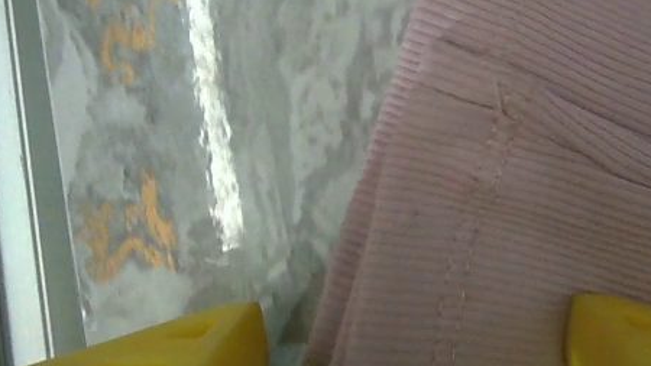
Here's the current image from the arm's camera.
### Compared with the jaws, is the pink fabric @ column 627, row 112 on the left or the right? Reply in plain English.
To grasp the pink fabric, the jaws have to slide right.

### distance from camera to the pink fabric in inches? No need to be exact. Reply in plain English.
The depth of the pink fabric is 4 inches.

